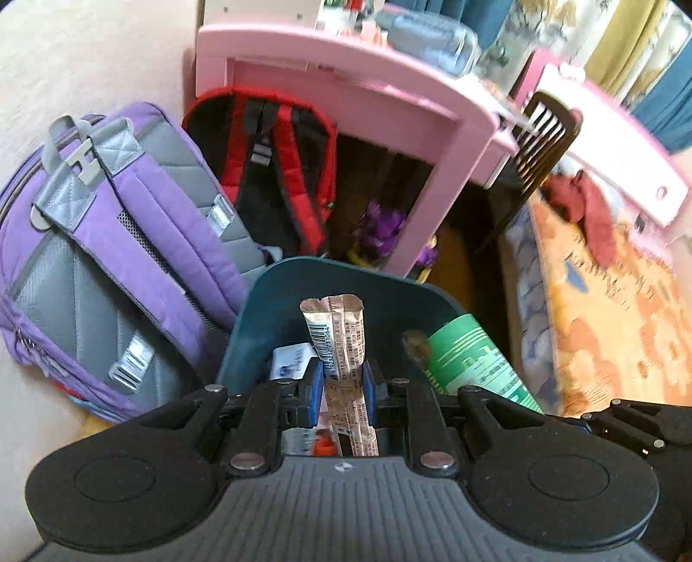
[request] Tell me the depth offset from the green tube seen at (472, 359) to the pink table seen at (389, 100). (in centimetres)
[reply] That's about 25.5 centimeters.
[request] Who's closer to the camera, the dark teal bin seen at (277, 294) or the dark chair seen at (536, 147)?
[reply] The dark teal bin sits closer.
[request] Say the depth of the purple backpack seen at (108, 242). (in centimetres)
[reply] Estimated at 23.2 centimeters.
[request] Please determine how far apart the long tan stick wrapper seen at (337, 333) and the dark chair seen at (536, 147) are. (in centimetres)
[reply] roughly 125.6 centimeters
